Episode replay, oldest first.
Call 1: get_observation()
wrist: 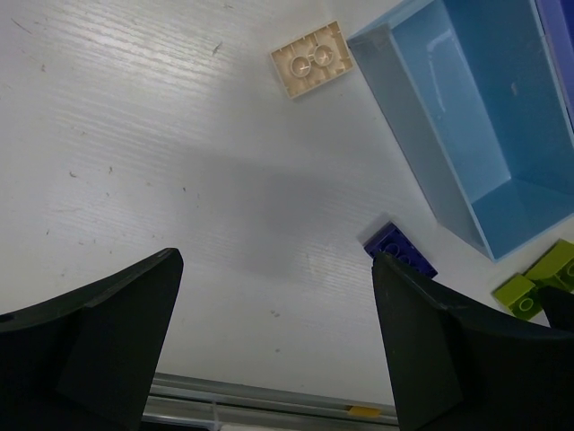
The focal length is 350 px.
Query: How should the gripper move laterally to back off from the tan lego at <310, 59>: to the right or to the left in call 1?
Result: Left
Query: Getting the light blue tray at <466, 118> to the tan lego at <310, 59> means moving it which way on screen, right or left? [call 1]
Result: Left
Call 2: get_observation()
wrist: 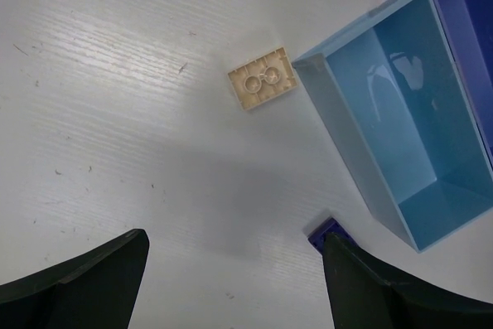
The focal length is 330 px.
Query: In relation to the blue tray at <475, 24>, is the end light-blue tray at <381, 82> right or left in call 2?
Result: Left
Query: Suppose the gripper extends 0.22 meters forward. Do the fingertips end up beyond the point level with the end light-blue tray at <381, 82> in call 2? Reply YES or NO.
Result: YES
